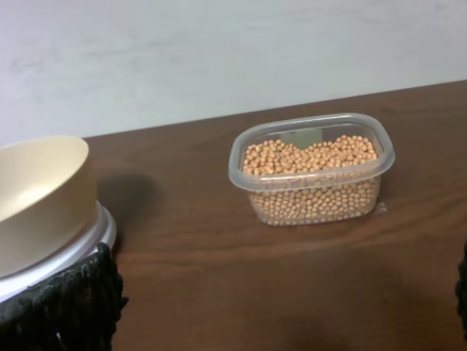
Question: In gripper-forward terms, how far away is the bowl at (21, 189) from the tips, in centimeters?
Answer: 26

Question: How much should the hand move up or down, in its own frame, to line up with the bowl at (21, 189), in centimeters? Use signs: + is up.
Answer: -12

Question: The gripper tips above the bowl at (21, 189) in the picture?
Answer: no

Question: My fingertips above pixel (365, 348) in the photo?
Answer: yes

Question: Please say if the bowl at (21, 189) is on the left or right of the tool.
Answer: left

